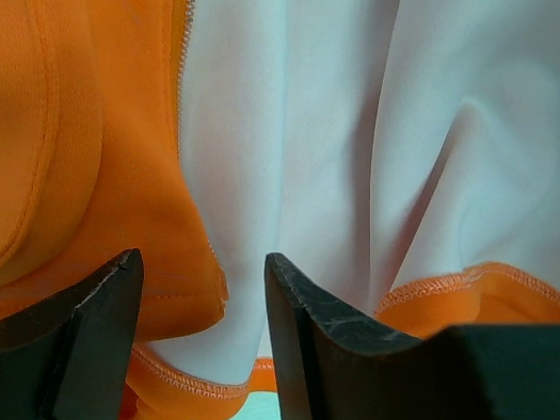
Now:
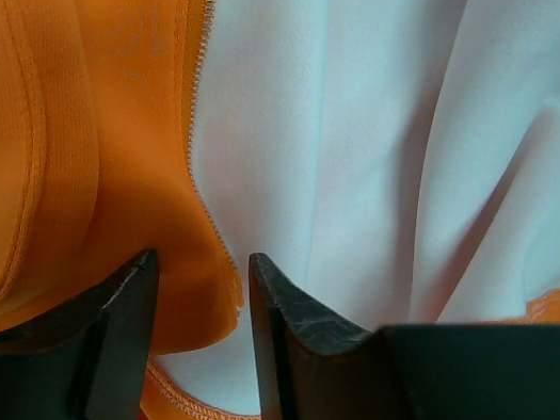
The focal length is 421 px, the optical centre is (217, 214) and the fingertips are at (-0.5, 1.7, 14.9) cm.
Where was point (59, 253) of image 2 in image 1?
[62, 227]
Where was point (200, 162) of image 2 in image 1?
[185, 155]
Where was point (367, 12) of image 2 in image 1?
[319, 24]
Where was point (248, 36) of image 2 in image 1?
[222, 41]
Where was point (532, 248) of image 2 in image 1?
[464, 218]
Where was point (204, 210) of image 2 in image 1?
[191, 199]
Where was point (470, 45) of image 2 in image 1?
[401, 49]
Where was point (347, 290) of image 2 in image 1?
[314, 269]
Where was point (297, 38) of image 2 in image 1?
[263, 41]
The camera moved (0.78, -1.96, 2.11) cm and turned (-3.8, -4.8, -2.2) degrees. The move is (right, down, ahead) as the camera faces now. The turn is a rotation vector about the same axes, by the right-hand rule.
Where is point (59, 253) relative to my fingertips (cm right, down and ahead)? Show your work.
Same point in image 1: (62, 227)
Lens distortion: small
With the camera's turn undone = (62, 227) rotated by (3.8, 4.8, 2.2) degrees = (101, 194)
Parallax in y = 194 − 253 = -59 px
Pixels from centre = 194 − 214 = -20 px
Depth = (focal length × move down − pixels from centre × move ahead) / parallax = (421 × (-1.96) − (-20) × 2.11) / (-59) = (-825.16 − (-42.2)) / (-59) = -782.96 / (-59) = 13.3 cm
Right of the camera = (x − centre x) × depth / focal length = (59 − 217) × 13.3 / 421 = -5.0 cm
Down from the camera = (y − centre y) × depth / focal length = (253 − 214) × 13.3 / 421 = 1.2 cm
Offset = (right, down, depth) − fingertips = (-5.0, 1.2, 13.3) − (-0.5, 1.7, 14.9) = (-4.5, -0.5, -1.6) cm
Is that point where the fingertips would close? maybe
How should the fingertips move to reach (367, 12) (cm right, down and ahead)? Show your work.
Same point in image 1: (319, 24)
Lens distortion: small
With the camera's turn undone = (319, 24) rotated by (3.8, 4.8, 2.2) degrees = (370, -11)
Parallax in y = -11 − 12 = -23 px
Pixels from centre = -11 − 214 = -225 px
Depth = (focal length × move down − pixels from centre × move ahead) / parallax = (421 × (-1.96) − (-225) × 2.11) / (-23) = (-825.16 − (-474.75)) / (-23) = -350.41 / (-23) = 15.2 cm
Right of the camera = (x − centre x) × depth / focal length = (367 − 217) × 15.2 / 421 = 5.4 cm
Down from the camera = (y − centre y) × depth / focal length = (12 − 214) × 15.2 / 421 = -7.3 cm
Offset = (right, down, depth) − fingertips = (5.4, -7.3, 15.2) − (-0.5, 1.7, 14.9) = (5.9, -9.0, 0.3) cm
Is that point where the fingertips would close? no
